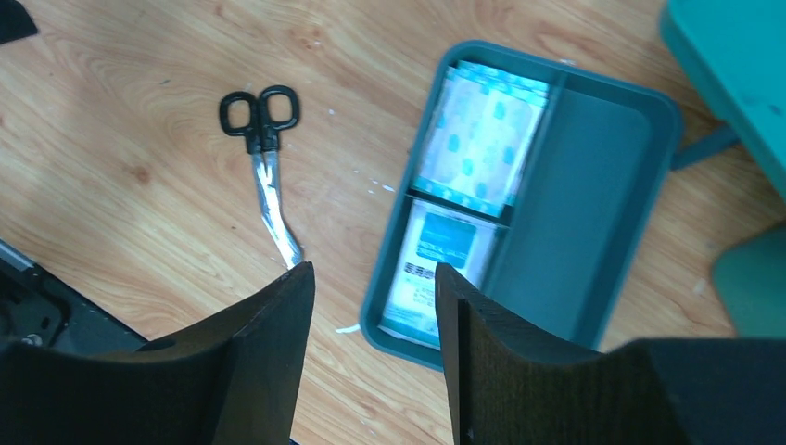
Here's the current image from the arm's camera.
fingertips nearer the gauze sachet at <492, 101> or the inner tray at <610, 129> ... the gauze sachet
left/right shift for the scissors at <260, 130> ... left by 91 mm
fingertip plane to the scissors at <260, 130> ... 162 mm
